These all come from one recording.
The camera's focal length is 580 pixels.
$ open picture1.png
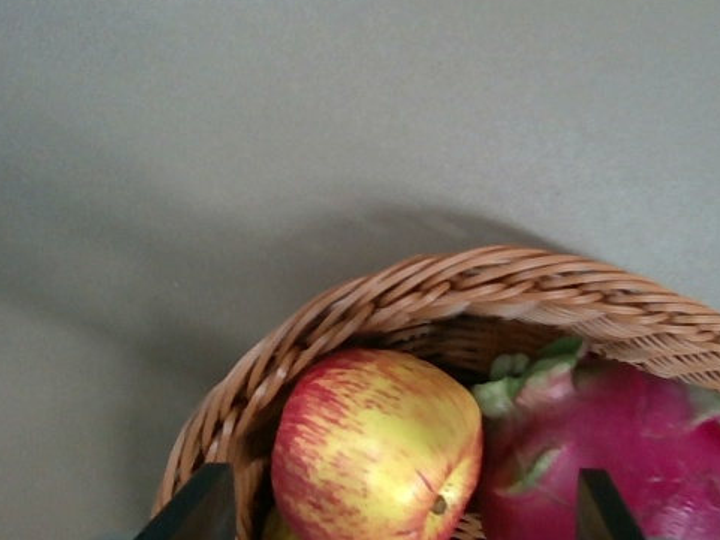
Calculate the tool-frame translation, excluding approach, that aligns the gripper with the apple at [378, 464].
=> I'd say 0.009 metres left and 0.008 metres up.
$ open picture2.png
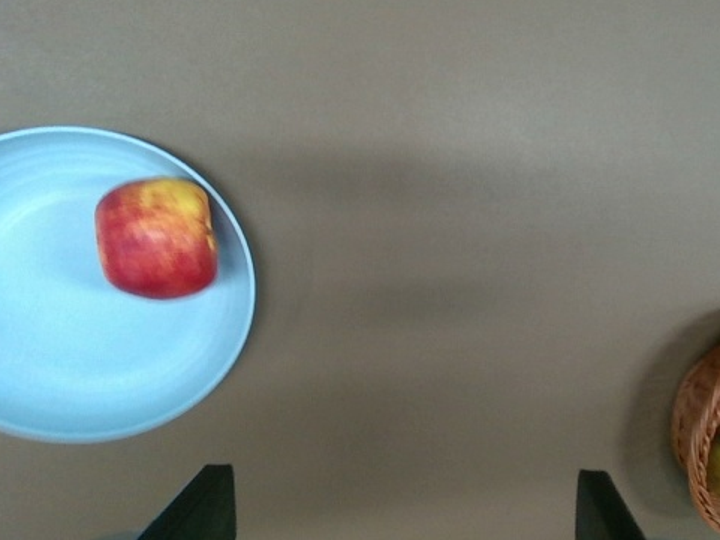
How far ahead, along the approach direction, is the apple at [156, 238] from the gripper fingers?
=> 0.167 metres forward.
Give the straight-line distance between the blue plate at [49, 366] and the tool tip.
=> 0.323 metres, roughly.
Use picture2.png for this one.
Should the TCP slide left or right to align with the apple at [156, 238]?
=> Left, judging by the image.
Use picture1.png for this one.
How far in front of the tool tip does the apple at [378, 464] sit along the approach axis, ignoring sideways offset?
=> Something like 0.008 metres.
